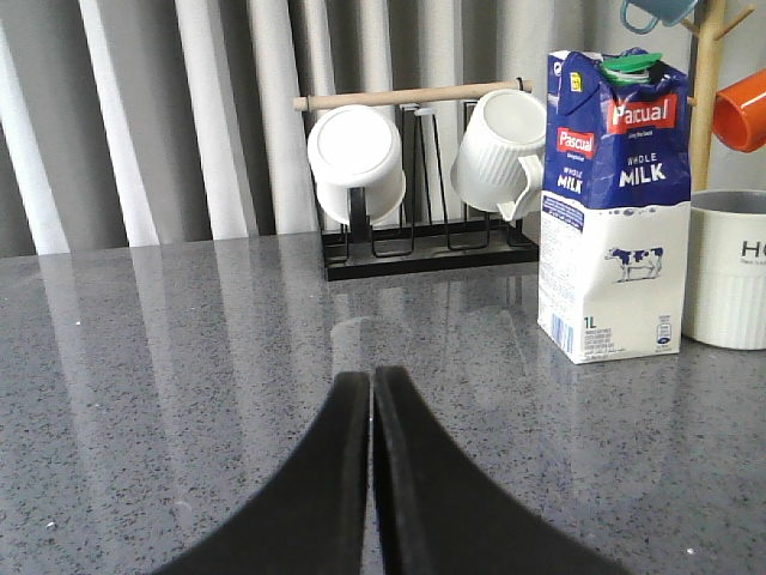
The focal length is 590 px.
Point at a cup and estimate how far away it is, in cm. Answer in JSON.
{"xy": [729, 270], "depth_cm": 37.8}
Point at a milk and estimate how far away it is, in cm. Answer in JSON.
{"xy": [613, 204], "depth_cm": 35.1}
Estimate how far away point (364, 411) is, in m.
0.095
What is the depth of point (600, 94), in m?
0.349
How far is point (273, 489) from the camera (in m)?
0.073
